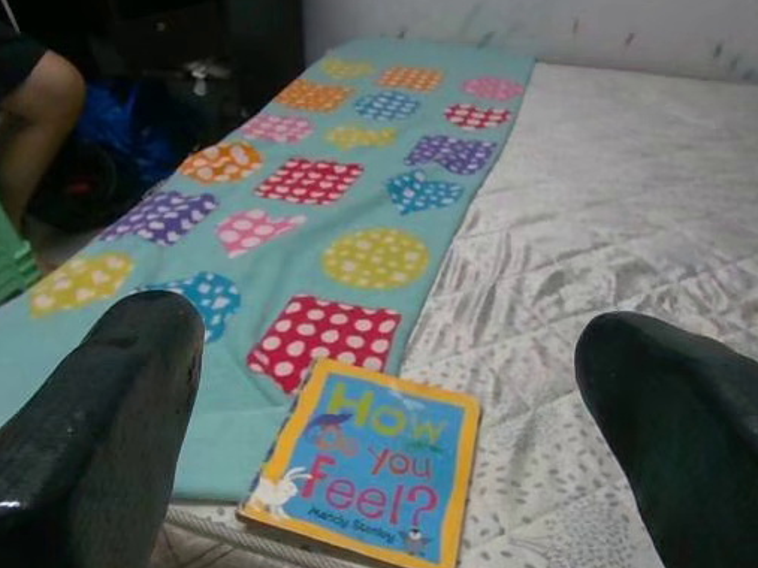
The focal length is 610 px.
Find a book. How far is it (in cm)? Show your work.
Position in the image: (367, 471)
Endpoints: (278, 435), (467, 492)
Apparent span = sqrt((467 - 278)**2 + (492 - 435)**2) = 197 px
Real span ~ 17.4 cm
Distance = focal length * real span / apparent span = 610 * 17.4 / 197 = 53.9 cm
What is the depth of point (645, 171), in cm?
101.8
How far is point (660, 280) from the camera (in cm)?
76.6
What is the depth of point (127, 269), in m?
0.765
